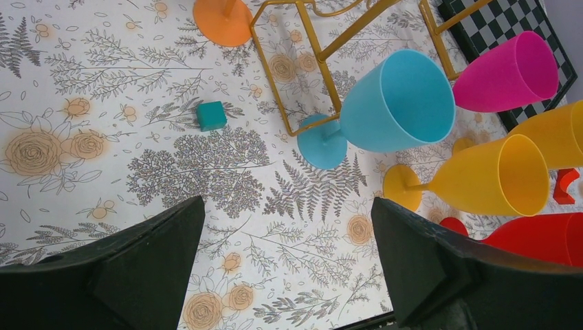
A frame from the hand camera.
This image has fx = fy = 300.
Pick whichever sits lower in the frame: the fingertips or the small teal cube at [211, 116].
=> the fingertips
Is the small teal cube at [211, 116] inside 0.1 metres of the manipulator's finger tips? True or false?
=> false
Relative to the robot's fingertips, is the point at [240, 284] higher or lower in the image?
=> lower
